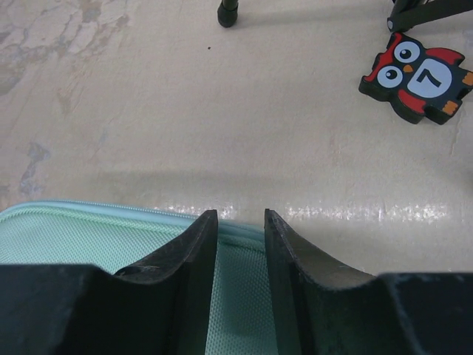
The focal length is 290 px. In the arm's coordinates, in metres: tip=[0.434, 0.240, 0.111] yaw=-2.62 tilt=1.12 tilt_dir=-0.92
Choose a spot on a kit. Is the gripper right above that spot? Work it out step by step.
Kit: pixel (82, 237)
Going straight down, the gripper lands at: (270, 228)
Error right in the image ≈ -0.106 m
Error up in the image ≈ -0.010 m
Image right, in the arm's axes = (cos(yaw), sin(yaw)) = (cos(-2.62), sin(-2.62)) = (-0.867, -0.498)
Image up, in the arm's axes = (-sin(yaw), cos(yaw)) = (0.498, -0.867)
Move = error right × image right + error up × image up = -0.106 × (-0.867, -0.498) + (-0.010) × (0.498, -0.867) = (0.087, 0.061) m
New position = tip + move = (0.434, 0.240) + (0.087, 0.061) = (0.521, 0.301) m
Length of the move = √(0.087² + 0.061²) = 0.106 m
Lined up (within 0.02 m)? 0.106 ≥ 0.02, so no
